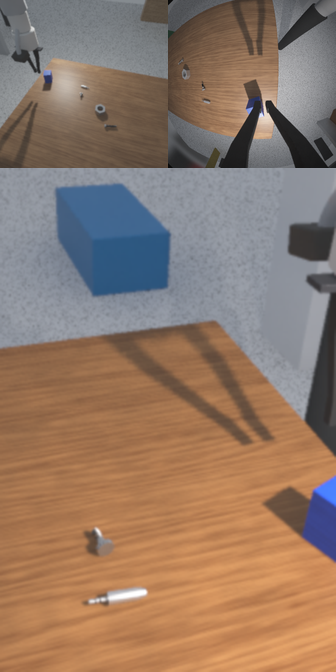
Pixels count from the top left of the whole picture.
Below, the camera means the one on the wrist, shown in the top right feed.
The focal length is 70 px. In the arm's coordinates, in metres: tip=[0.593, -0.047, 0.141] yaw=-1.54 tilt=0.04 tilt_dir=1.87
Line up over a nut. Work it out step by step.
Nut: pixel (187, 73)
Going straight down, the gripper lands at: (261, 88)
Error right in the picture ≈ -0.278 m
Error up in the picture ≈ 0.057 m
Picture right, in the arm's axes = (cos(yaw), sin(yaw)) = (cos(-1.54), sin(-1.54)) = (0.031, -1.000)
Picture up, in the arm's axes = (-sin(yaw), cos(yaw)) = (1.000, 0.031)
Move = error right · picture right + error up · picture up = -0.278 · (0.031, -1.000) + 0.057 · (1.000, 0.031) = (0.048, 0.280) m
Target = tip + move = (0.593, -0.047) + (0.048, 0.280) = (0.641, 0.233) m
Length of the move = √(0.048² + 0.280²) = 0.284 m
Already lined up (within 0.02 m)? 0.284 ≥ 0.02, so no
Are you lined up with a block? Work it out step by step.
Block: pixel (251, 105)
Going straight down, the gripper lands at: (261, 88)
Error right in the picture ≈ -0.026 m
Error up in the picture ≈ -0.029 m
Picture right, in the arm's axes = (cos(yaw), sin(yaw)) = (cos(-1.54), sin(-1.54)) = (0.031, -1.000)
Picture up, in the arm's axes = (-sin(yaw), cos(yaw)) = (1.000, 0.031)
Move = error right · picture right + error up · picture up = -0.026 · (0.031, -1.000) + (-0.029) · (1.000, 0.031) = (-0.030, 0.025) m
Target = tip + move = (0.593, -0.047) + (-0.030, 0.025) = (0.563, -0.022) m
Length of the move = √((-0.030)² + 0.025²) = 0.039 m
Lined up (within 0.02 m)? 0.039 ≥ 0.02, so no
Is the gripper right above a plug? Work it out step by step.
Plug: pixel (206, 102)
Going straight down, the gripper lands at: (261, 88)
Error right in the picture ≈ -0.195 m
Error up in the picture ≈ -0.050 m
Picture right, in the arm's axes = (cos(yaw), sin(yaw)) = (cos(-1.54), sin(-1.54)) = (0.031, -1.000)
Picture up, in the arm's axes = (-sin(yaw), cos(yaw)) = (1.000, 0.031)
Move = error right · picture right + error up · picture up = -0.195 · (0.031, -1.000) + (-0.050) · (1.000, 0.031) = (-0.056, 0.193) m
Target = tip + move = (0.593, -0.047) + (-0.056, 0.193) = (0.537, 0.146) m
Length of the move = √((-0.056)² + 0.193²) = 0.201 m
Lined up (within 0.02 m)? 0.201 ≥ 0.02, so no
